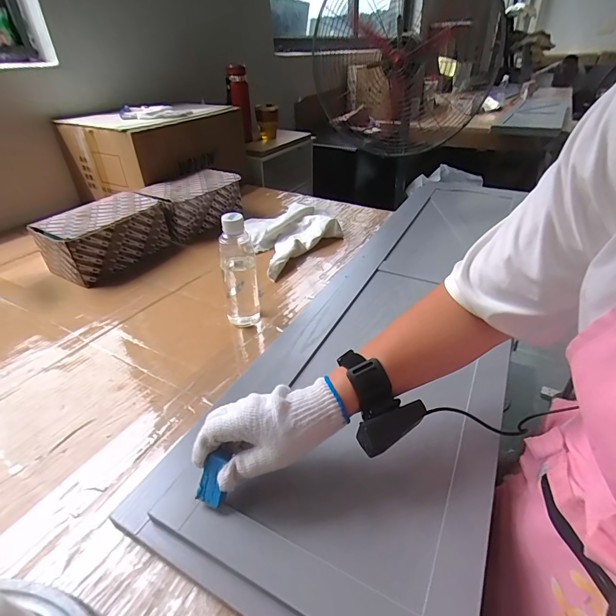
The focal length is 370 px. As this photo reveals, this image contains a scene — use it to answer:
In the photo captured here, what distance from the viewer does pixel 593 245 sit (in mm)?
253

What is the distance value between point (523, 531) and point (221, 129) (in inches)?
48.06

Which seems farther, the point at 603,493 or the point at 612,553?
the point at 603,493

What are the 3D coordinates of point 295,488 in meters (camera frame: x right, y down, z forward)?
(-0.014, 0.193, 0.398)

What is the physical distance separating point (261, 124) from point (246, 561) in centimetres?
151.5

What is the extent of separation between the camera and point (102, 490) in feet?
1.36

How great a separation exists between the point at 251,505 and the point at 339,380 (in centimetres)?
15.4

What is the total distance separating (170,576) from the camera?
343 mm

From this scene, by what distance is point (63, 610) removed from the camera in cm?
29.7

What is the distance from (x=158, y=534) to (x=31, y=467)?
0.661ft

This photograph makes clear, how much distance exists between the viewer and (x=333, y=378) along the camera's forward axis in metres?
0.37

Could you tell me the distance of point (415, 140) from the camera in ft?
7.53

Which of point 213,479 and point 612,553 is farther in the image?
point 213,479

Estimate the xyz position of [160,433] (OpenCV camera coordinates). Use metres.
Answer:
(-0.188, 0.159, 0.475)

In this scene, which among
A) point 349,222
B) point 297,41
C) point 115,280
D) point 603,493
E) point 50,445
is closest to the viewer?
point 603,493

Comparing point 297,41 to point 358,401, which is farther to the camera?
point 297,41

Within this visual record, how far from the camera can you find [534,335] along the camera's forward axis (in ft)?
1.13

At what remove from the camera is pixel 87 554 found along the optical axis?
36.1cm

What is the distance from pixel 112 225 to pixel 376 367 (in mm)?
682

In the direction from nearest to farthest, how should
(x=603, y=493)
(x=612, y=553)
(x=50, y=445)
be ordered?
1. (x=612, y=553)
2. (x=603, y=493)
3. (x=50, y=445)

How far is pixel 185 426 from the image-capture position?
1.586 feet

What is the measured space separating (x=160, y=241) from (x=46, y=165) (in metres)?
0.47

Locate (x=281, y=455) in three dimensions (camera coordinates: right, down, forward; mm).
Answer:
(-24, 133, 337)
